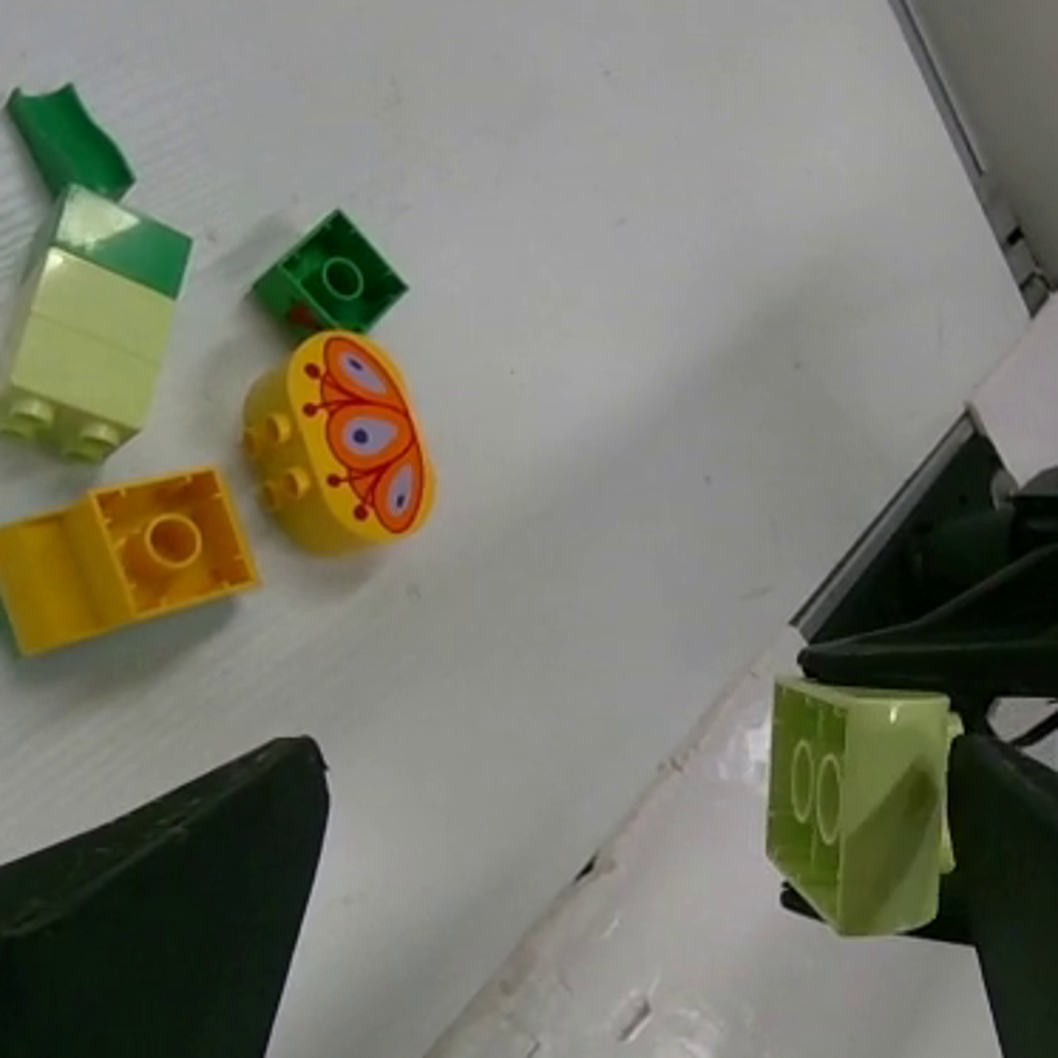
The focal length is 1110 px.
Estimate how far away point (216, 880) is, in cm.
11.6
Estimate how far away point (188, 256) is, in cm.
29.8
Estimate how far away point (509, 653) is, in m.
0.390
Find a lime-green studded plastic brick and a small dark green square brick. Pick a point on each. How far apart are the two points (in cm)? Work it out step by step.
Lime-green studded plastic brick: pixel (855, 815), depth ≈ 14.8 cm
Small dark green square brick: pixel (333, 282), depth ≈ 34.6 cm
Difference in the image plane ≈ 18.8 cm
Depth difference = 34.6 - 14.8 = 19.8 cm
Distance = √(difference in the image plane² + depth difference²) = √(18.8² + 19.8²) = 27.3 cm
